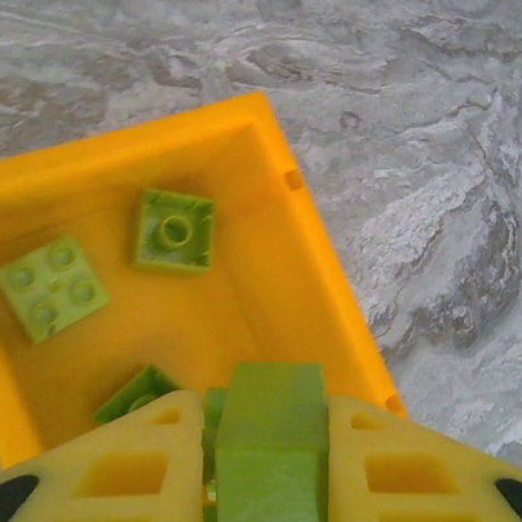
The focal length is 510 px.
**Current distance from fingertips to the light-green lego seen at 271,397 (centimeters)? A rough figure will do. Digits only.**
1

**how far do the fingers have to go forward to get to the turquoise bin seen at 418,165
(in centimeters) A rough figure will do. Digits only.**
not visible

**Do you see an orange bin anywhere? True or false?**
true

